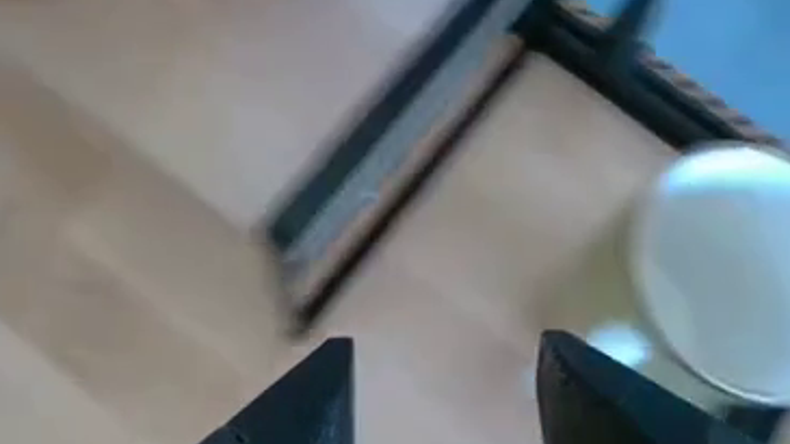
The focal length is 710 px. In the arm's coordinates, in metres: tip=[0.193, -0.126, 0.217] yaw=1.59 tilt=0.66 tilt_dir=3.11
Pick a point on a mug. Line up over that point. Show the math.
Mug: pixel (732, 291)
Going straight down, the gripper lands at: (381, 437)
Error right in the picture ~ 0.114 m
Error up in the picture ~ 0.043 m
Picture right, in the arm's axes = (cos(yaw), sin(yaw)) = (cos(1.59), sin(1.59)) = (-0.019, 1.000)
Picture up, in the arm's axes = (-sin(yaw), cos(yaw)) = (-1.000, -0.019)
Move = error right * picture right + error up * picture up = 0.114 * (-0.019, 1.000) + 0.043 * (-1.000, -0.019) = (-0.045, 0.113) m
Target = tip + move = (0.193, -0.126) + (-0.045, 0.113) = (0.148, -0.013) m
Distance to move = sqrt((-0.045)**2 + 0.113**2) = 0.122 m
Lined up before moving (within 0.02 m)? 0.122 >= 0.02, so no
